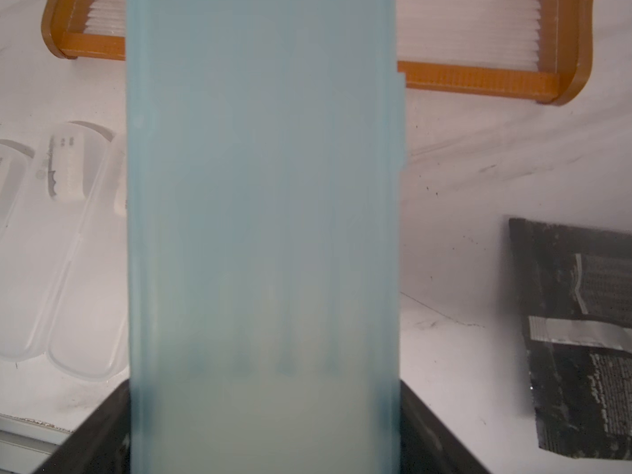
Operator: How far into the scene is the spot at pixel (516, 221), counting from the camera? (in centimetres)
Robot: 28.7
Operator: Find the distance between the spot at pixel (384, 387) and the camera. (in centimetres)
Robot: 7.7
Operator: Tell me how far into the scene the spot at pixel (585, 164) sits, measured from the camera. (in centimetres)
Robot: 30.3
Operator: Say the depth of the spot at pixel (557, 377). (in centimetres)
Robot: 25.5
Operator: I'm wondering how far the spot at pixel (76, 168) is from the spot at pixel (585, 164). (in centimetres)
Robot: 47.8
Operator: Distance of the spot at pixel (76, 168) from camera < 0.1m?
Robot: No.
